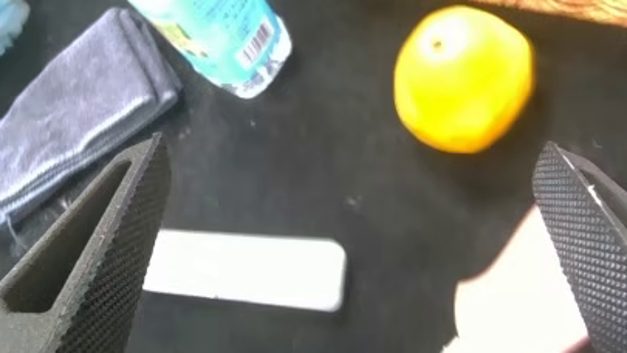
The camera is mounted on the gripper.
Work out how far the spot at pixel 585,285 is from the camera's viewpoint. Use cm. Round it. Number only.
10
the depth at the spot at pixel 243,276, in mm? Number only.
291
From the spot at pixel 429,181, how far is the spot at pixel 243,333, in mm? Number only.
135
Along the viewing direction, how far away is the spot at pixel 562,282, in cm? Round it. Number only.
22
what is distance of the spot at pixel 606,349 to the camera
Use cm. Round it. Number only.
9
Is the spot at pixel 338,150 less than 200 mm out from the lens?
no
